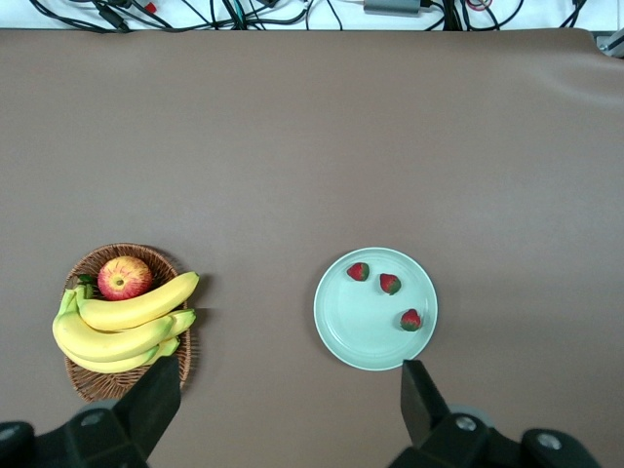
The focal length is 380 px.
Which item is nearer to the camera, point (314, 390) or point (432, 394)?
point (432, 394)

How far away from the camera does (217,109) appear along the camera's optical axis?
25.38 inches

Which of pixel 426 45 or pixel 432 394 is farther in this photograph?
pixel 426 45

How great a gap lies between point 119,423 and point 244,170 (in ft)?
1.858

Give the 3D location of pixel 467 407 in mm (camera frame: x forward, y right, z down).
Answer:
(624, 254, 281)

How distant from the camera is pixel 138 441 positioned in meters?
0.116

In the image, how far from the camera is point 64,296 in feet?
1.879

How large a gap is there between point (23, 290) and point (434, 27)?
0.836 metres

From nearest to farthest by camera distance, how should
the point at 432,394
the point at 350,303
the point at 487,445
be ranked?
the point at 487,445
the point at 432,394
the point at 350,303

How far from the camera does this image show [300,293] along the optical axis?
2.082 feet

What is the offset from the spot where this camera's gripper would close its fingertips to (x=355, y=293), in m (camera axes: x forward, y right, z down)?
(0.463, 0.077, 0.030)

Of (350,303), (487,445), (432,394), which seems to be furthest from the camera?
(350,303)

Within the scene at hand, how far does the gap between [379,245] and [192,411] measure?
42.1cm

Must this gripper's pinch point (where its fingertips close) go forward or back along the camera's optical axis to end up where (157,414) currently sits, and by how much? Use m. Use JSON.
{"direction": "back", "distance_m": 0.036}

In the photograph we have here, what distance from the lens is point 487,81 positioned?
645mm

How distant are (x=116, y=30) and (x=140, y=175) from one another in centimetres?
25.9

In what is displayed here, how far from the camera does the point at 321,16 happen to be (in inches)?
25.57

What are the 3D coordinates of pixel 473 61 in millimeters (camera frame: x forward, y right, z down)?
(646, 273, -304)

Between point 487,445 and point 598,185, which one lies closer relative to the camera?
point 487,445

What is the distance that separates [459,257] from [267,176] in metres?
0.352

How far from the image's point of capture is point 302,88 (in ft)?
2.118

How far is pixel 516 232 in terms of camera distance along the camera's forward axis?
63.6 centimetres

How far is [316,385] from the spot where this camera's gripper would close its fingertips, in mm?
500

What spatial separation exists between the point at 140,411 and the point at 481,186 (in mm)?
637

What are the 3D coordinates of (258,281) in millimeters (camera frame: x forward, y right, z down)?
(636, -94, 72)

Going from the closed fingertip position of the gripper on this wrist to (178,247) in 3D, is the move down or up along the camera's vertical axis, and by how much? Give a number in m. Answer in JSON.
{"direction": "up", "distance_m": 0.047}

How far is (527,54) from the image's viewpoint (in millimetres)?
646
